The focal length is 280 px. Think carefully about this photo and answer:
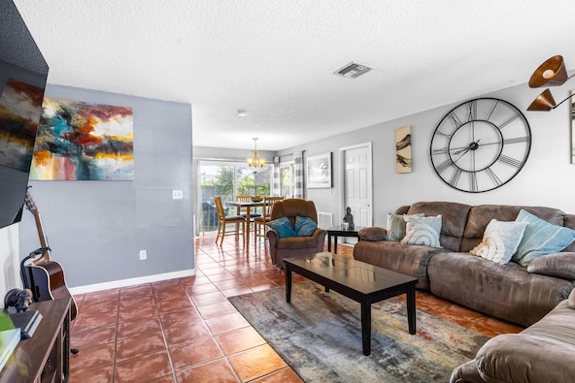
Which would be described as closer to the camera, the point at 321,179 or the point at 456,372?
the point at 456,372

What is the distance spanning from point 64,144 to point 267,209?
13.8 ft

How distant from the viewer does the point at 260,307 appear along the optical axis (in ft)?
8.95

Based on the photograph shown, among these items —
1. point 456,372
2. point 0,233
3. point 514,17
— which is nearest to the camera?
point 456,372

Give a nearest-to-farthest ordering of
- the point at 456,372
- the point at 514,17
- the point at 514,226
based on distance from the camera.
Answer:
the point at 456,372, the point at 514,17, the point at 514,226

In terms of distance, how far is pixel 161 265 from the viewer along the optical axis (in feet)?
12.0

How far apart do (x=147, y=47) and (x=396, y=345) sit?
296 cm

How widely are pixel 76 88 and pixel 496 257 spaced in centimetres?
468

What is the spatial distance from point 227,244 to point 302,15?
4.70m

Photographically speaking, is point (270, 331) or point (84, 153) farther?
point (84, 153)

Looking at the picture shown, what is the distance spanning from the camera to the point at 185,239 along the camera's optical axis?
3.79 meters

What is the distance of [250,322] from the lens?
2443 mm

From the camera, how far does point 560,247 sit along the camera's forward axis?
239 centimetres

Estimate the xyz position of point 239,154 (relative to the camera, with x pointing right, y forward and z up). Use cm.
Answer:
(-127, 761, 98)

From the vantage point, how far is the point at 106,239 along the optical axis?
3369mm

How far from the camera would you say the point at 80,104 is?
320 cm

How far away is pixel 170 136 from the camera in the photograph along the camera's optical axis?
3699 mm

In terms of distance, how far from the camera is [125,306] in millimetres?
2850

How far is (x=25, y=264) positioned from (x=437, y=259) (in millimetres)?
3587

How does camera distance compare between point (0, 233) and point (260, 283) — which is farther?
point (260, 283)

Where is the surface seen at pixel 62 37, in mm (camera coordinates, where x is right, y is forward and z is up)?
(-1670, 2167, 1148)

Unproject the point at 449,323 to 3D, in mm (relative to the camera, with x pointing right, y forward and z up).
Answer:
(1356, 2347, -1107)

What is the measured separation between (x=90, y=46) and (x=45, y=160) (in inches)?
59.0
